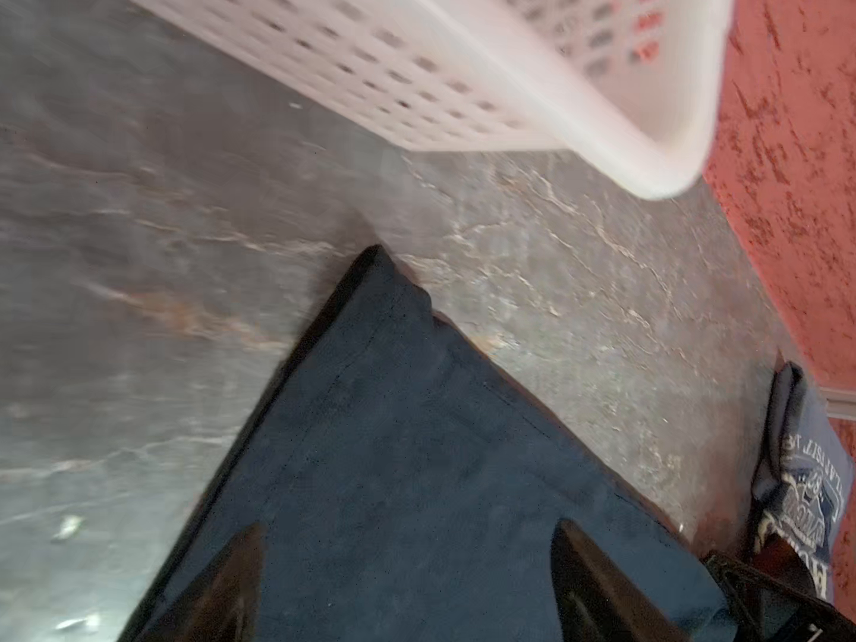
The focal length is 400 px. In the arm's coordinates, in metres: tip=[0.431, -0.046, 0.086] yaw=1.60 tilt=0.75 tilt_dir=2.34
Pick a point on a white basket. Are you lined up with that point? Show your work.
White basket: at (481, 55)
Going straight down, the gripper lands at: (292, 456)
Gap right in the image: about -0.005 m (as if seen from straight overhead; perspective puts the point's pixel right of the landing spot)
Gap up in the image: about 0.092 m
Image right, in the arm's axes = (cos(yaw), sin(yaw)) = (cos(1.60), sin(1.60)) = (-0.029, 1.000)
Image up, in the arm's axes = (-sin(yaw), cos(yaw)) = (-1.000, -0.029)
Move = gap right * image right + gap up * image up = -0.005 * (-0.029, 1.000) + 0.092 * (-1.000, -0.029) = (-0.092, -0.008) m
New position = tip + move = (0.431, -0.046) + (-0.092, -0.008) = (0.339, -0.054) m
Distance to move = sqrt((-0.092)^2 + (-0.008)^2) = 0.092 m
Lined up (within 0.02 m)? 0.092 >= 0.02, so no
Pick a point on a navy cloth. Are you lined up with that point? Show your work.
Navy cloth: at (409, 478)
Going straight down, the gripper lands at: (292, 456)
Gap right in the image: about 0.055 m
Gap up in the image: about -0.020 m
Image right, in the arm's axes = (cos(yaw), sin(yaw)) = (cos(1.60), sin(1.60)) = (-0.029, 1.000)
Image up, in the arm's axes = (-sin(yaw), cos(yaw)) = (-1.000, -0.029)
Move = gap right * image right + gap up * image up = 0.055 * (-0.029, 1.000) + (-0.020) * (-1.000, -0.029) = (0.018, 0.056) m
New position = tip + move = (0.431, -0.046) + (0.018, 0.056) = (0.449, 0.010) m
Distance to move = sqrt(0.018^2 + 0.056^2) = 0.059 m
Lined up (within 0.02 m)? 0.059 >= 0.02, so no
